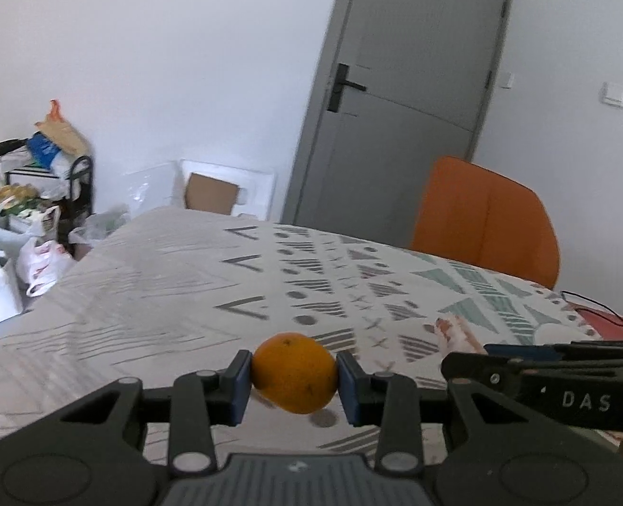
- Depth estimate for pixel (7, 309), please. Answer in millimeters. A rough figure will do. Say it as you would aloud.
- nine hundred forty-one millimetres
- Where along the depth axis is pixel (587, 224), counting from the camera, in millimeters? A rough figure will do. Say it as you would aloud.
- nine hundred nine millimetres
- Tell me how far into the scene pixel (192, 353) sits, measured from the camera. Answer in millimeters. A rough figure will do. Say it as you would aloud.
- two hundred twenty-two millimetres
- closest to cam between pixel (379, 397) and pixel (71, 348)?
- pixel (379, 397)
